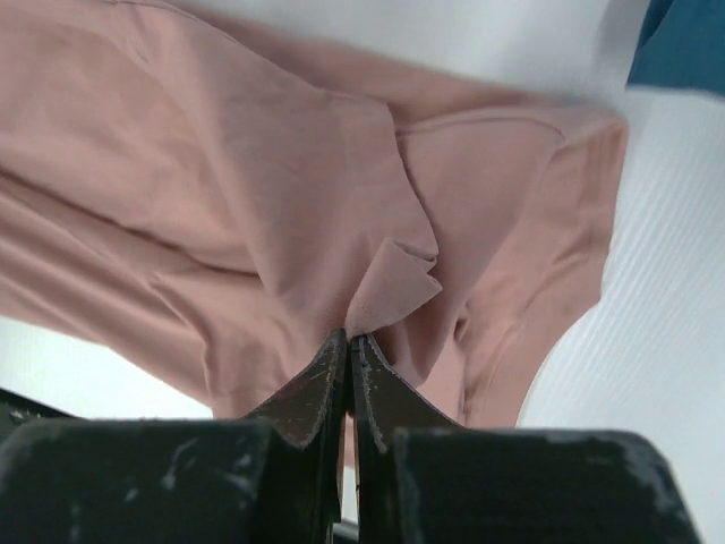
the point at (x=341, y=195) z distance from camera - 23 cm.
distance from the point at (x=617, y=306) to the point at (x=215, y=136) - 24 cm.
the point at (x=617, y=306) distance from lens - 25 cm.
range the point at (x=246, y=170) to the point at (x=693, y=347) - 27 cm.
